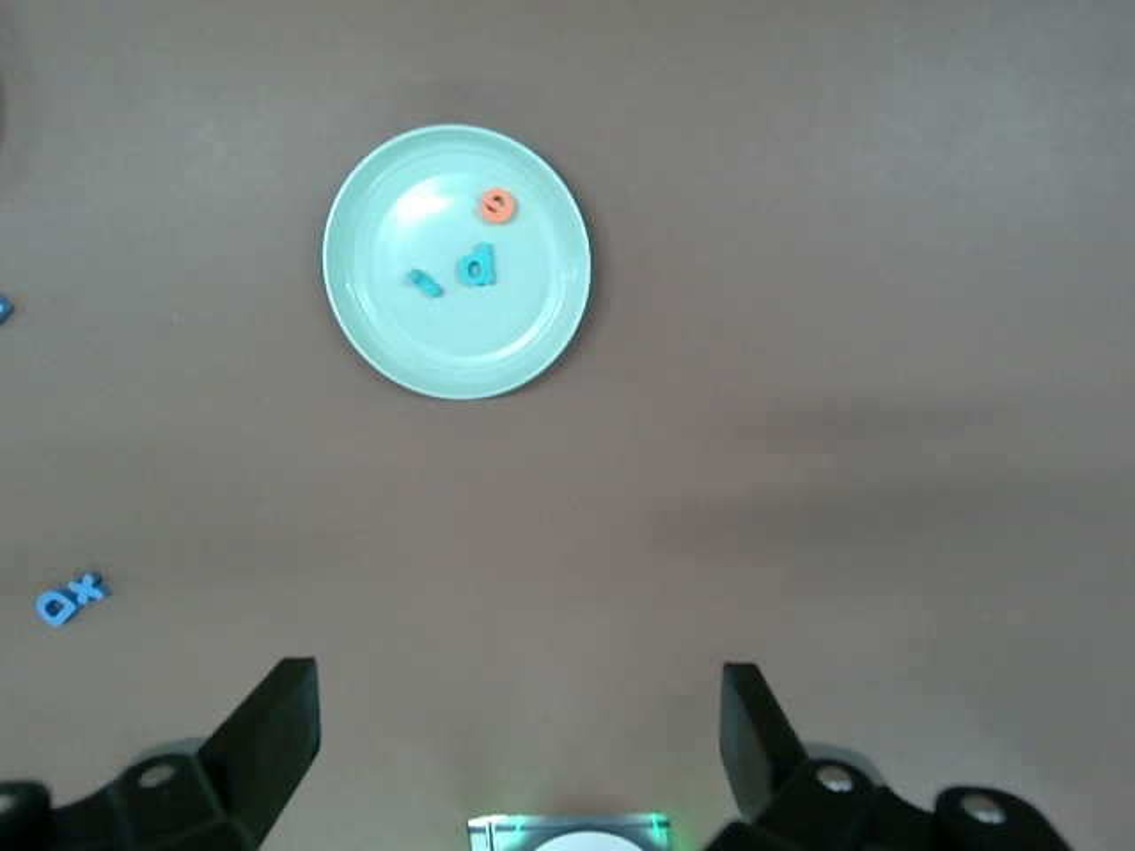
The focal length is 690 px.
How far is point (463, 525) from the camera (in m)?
0.587
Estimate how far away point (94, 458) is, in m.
0.573
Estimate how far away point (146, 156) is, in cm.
51.4
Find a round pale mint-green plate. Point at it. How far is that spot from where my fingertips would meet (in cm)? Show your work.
Where the fingertips would meet: pixel (526, 678), depth ≈ 16.4 cm
Round pale mint-green plate: pixel (474, 341), depth ≈ 54.2 cm
Forward = object depth − fingertip depth = 54.2 − 16.4 = 37.8 cm
Right of the fingertips ≈ -6.6 cm
Down from the fingertips ≈ -12.8 cm
Total distance = √(forward² + right² + down²) = √(37.8² + (-6.6)² + (-12.8)²) = 40.5 cm
